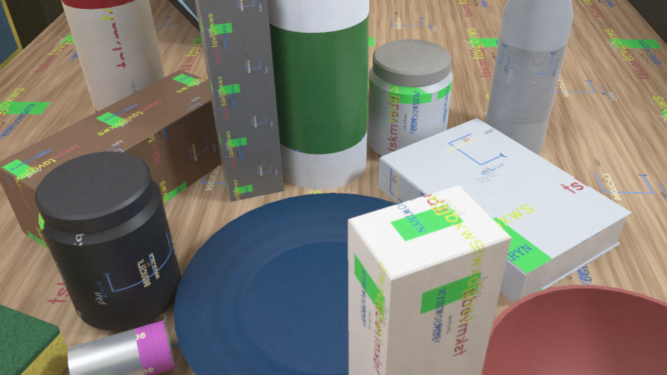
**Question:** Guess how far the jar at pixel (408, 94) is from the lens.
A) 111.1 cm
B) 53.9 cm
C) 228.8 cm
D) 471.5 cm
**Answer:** B

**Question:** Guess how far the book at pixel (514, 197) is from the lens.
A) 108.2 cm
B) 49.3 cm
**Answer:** B

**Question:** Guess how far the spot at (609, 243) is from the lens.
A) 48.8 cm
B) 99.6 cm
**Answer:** A

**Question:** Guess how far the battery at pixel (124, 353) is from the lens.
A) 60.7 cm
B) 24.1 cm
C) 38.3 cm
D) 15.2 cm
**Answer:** C

